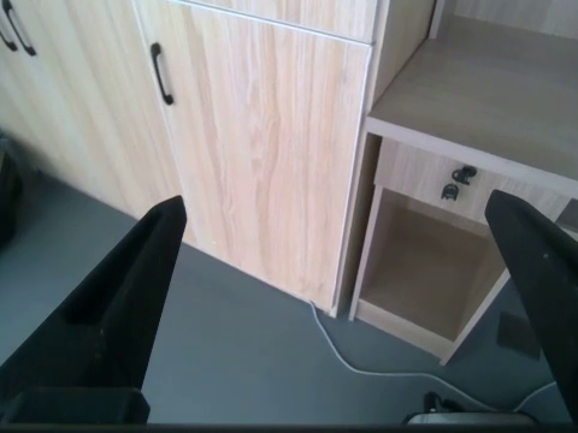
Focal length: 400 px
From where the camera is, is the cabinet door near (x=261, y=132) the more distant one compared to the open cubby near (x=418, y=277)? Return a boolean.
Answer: False
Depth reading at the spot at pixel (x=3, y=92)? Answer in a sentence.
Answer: The estimated depth of the spot at pixel (x=3, y=92) from the camera is 40.9 inches.
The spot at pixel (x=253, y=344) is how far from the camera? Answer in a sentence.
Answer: From the lens, the spot at pixel (x=253, y=344) is about 39.5 inches away.
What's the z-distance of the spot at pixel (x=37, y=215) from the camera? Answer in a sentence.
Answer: The image puts the spot at pixel (x=37, y=215) at a depth of 49.5 inches.
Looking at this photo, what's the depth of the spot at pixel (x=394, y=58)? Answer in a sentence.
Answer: The spot at pixel (x=394, y=58) has a depth from the camera of 23.6 inches.
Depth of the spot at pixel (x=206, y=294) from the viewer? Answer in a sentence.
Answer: The camera depth at the spot at pixel (x=206, y=294) is 43.1 inches.
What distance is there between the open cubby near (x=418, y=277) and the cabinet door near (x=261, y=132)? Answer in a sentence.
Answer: The Euclidean distance from the open cubby near (x=418, y=277) to the cabinet door near (x=261, y=132) measures 22.7 inches.
